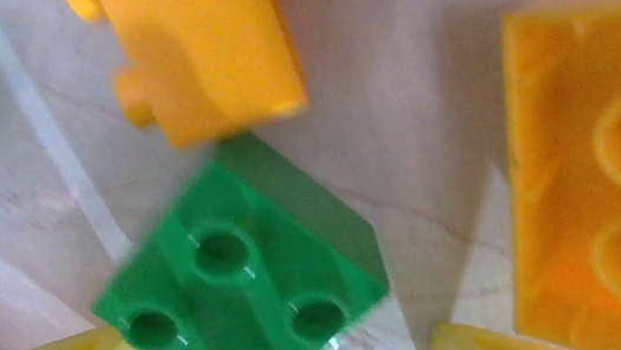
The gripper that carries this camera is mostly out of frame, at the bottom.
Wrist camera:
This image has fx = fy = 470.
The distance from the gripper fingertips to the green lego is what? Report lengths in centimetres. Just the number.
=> 3.2
